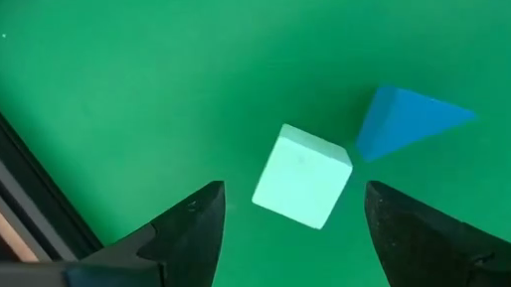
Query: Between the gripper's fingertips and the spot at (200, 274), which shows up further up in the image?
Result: The gripper's fingertips.
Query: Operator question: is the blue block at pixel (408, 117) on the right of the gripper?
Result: Yep.
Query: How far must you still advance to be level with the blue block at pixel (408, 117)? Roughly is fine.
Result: Approximately 1 cm.
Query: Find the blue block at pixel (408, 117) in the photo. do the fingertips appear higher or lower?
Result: Lower.
